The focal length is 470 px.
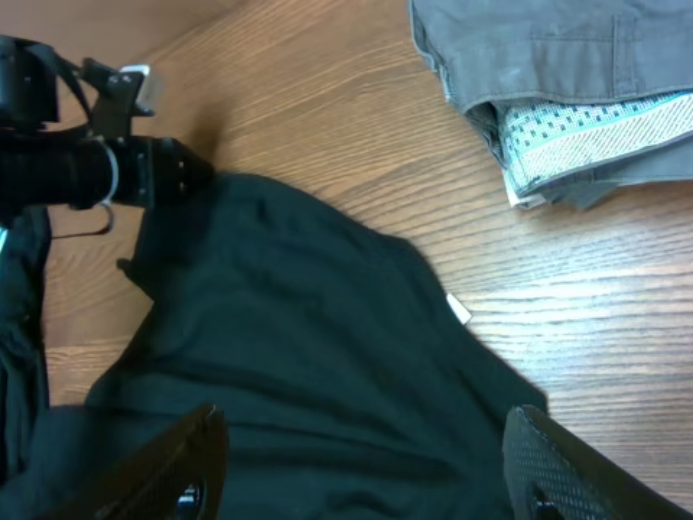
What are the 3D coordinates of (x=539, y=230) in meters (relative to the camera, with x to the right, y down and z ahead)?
(0.147, -0.022, 0.350)

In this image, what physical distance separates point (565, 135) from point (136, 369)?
0.496m

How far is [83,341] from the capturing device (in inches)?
23.68

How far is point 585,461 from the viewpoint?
0.066 meters

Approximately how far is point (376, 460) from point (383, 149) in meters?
0.268

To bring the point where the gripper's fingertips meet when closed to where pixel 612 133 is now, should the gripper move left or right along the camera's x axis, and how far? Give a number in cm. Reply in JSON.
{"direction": "right", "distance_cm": 14.2}

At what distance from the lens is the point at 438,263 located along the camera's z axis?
385mm

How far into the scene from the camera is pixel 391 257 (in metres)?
0.403

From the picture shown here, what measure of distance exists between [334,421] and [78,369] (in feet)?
1.243

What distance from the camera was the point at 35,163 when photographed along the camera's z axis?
1.168ft

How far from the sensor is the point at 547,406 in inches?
12.91

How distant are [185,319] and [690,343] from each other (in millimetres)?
453

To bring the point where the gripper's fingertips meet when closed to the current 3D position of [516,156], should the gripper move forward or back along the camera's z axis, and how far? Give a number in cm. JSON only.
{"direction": "forward", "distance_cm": 18.3}

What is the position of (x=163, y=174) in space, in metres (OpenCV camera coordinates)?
(-0.171, -0.081, 0.445)

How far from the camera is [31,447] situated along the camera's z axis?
0.603 metres

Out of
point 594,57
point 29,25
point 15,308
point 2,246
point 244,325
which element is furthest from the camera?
point 2,246

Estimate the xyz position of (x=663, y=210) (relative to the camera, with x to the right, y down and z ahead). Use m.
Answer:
(0.218, -0.034, 0.311)

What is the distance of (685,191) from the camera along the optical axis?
30.6 centimetres

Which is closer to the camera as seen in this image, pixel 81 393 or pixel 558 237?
pixel 558 237

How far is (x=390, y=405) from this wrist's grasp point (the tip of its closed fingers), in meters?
0.299

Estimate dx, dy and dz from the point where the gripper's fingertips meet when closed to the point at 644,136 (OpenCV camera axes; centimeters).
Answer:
(15.6, -10.0, 14.7)

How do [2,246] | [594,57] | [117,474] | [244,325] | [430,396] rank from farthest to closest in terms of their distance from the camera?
[2,246] > [244,325] > [430,396] > [594,57] > [117,474]

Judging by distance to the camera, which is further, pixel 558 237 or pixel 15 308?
pixel 15 308

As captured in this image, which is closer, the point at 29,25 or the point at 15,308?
the point at 29,25

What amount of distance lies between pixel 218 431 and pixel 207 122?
514mm

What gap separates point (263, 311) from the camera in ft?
1.517

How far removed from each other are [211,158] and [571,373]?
0.426m
